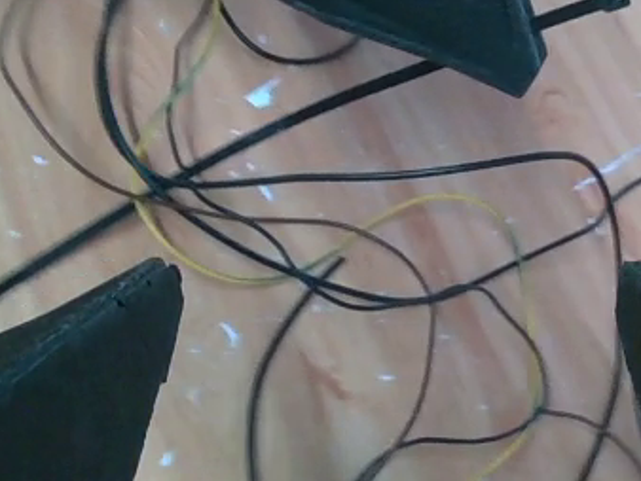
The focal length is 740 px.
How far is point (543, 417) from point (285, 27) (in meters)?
0.192

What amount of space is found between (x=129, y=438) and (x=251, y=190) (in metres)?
0.159

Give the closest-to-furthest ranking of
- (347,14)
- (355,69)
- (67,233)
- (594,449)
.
1. (347,14)
2. (67,233)
3. (594,449)
4. (355,69)

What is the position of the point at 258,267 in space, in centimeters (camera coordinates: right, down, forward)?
(-2.1, 0.9, 27.1)

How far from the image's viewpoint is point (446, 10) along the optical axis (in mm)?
203

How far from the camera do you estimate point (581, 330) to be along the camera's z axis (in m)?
0.304

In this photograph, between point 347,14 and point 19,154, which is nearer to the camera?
point 347,14

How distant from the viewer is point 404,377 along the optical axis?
0.273m

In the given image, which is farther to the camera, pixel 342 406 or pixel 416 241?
pixel 416 241

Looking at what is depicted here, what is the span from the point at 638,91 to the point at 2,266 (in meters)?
0.307

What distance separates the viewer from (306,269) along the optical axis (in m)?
0.276

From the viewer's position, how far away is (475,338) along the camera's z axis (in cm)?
28.7

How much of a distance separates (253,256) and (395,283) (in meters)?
0.056

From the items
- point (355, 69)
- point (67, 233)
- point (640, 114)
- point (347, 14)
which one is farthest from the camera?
point (640, 114)

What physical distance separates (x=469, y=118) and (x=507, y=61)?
117mm

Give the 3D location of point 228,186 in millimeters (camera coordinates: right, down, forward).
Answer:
(-34, -21, 280)

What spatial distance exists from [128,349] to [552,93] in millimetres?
279

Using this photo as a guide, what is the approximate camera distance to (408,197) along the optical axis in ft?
0.990

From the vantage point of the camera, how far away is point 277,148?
0.292 m

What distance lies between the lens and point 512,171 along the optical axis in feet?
1.062

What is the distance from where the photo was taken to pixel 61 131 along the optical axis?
0.268m

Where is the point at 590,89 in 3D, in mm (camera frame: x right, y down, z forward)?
(138, -77, 359)
